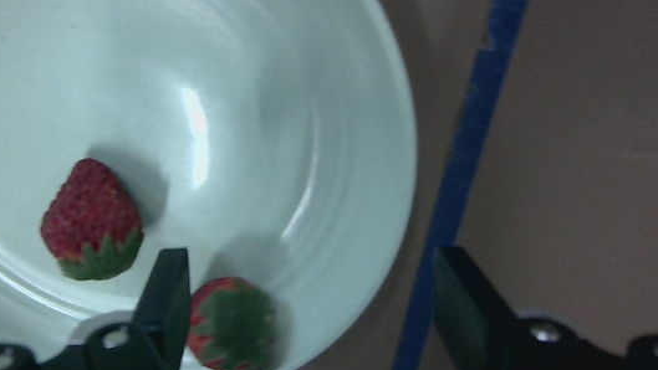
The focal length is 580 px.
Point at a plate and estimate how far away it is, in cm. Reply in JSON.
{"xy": [133, 4], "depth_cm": 17.3}
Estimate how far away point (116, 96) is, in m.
0.187
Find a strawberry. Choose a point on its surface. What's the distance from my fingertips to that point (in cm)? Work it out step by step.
Where the fingertips would meet: pixel (312, 276), depth: about 15.9 cm
Strawberry: pixel (92, 231), depth: about 18.4 cm
Ahead = object depth - fingertip depth = 18.4 - 15.9 = 2.5 cm
Right of the fingertips: about -6.8 cm
Down from the fingertips: about -0.8 cm
Distance = sqrt(ahead^2 + right^2 + down^2) = sqrt(2.5^2 + (-6.8)^2 + (-0.8)^2) = 7.3 cm
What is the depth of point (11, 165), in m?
0.204
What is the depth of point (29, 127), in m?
0.197
